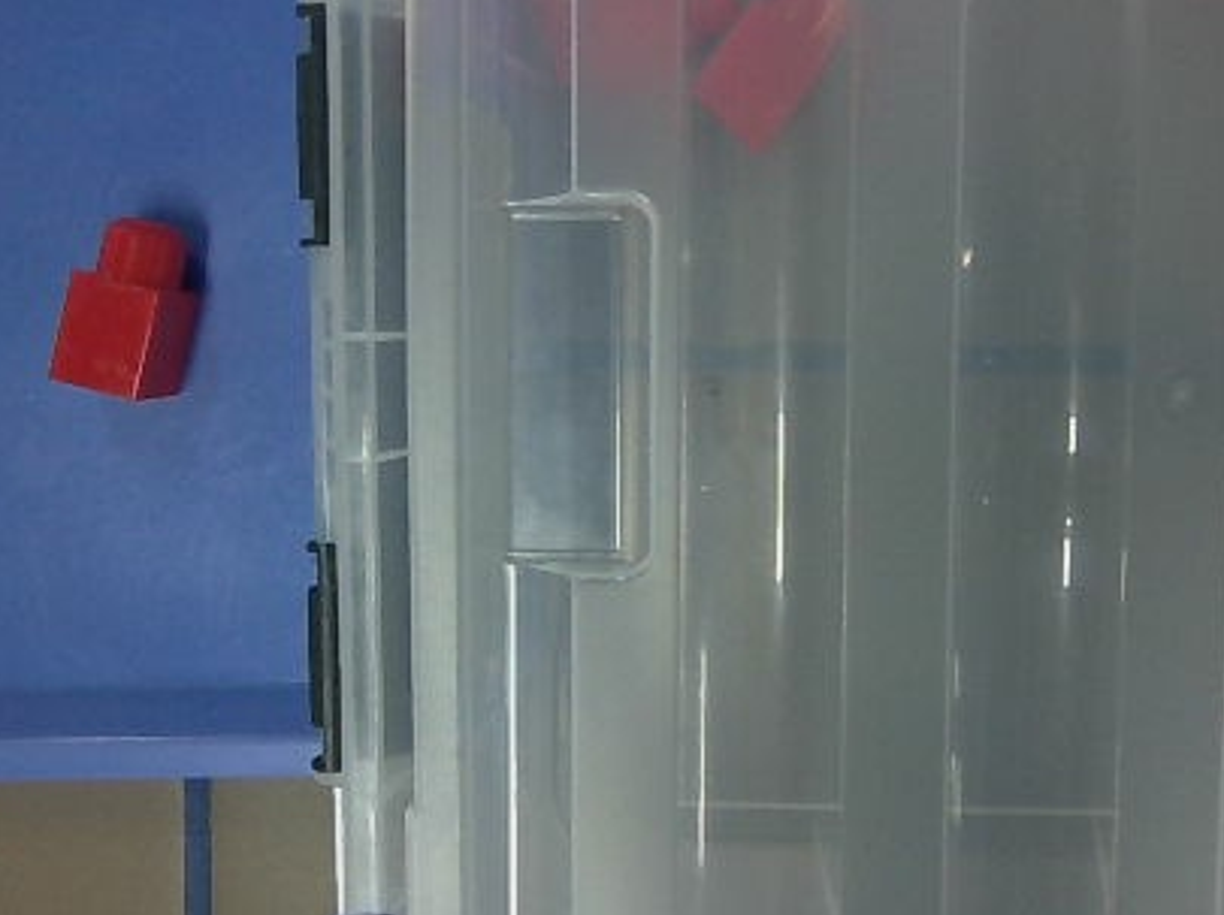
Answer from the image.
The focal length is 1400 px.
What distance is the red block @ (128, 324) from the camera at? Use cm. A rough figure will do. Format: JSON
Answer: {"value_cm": 46}
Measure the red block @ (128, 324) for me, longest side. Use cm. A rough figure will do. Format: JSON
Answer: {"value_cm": 6}
